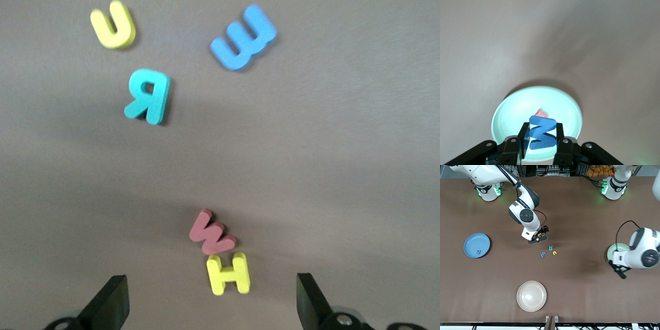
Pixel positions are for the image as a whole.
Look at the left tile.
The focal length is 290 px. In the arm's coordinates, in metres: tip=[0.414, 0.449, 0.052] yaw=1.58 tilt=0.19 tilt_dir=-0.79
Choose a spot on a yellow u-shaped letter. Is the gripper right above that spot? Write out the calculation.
Yellow u-shaped letter: pixel (116, 39)
Where the gripper would land: (225, 239)
Error right in the image ~ -0.069 m
Error up in the image ~ 0.138 m
Image right, in the arm's axes = (cos(yaw), sin(yaw)) = (cos(1.58), sin(1.58)) = (-0.009, 1.000)
Image up, in the arm's axes = (-sin(yaw), cos(yaw)) = (-1.000, -0.009)
Move = error right * image right + error up * image up = -0.069 * (-0.009, 1.000) + 0.138 * (-1.000, -0.009) = (-0.137, -0.070) m
Target = tip + move = (0.414, 0.449) + (-0.137, -0.070) = (0.277, 0.379) m
Length of the move = sqrt((-0.137)**2 + (-0.070)**2) = 0.154 m
Lined up (within 0.02 m)? 0.154 >= 0.02, so no
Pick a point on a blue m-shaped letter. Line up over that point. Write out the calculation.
Blue m-shaped letter: pixel (243, 37)
Where the gripper would land: (225, 239)
Error right in the image ~ 0.013 m
Error up in the image ~ 0.136 m
Image right, in the arm's axes = (cos(yaw), sin(yaw)) = (cos(1.58), sin(1.58)) = (-0.009, 1.000)
Image up, in the arm's axes = (-sin(yaw), cos(yaw)) = (-1.000, -0.009)
Move = error right * image right + error up * image up = 0.013 * (-0.009, 1.000) + 0.136 * (-1.000, -0.009) = (-0.136, 0.012) m
Target = tip + move = (0.414, 0.449) + (-0.136, 0.012) = (0.278, 0.461) m
Length of the move = sqrt((-0.136)**2 + 0.012**2) = 0.137 m
Lined up before the move (within 0.02 m)? 0.137 >= 0.02, so no
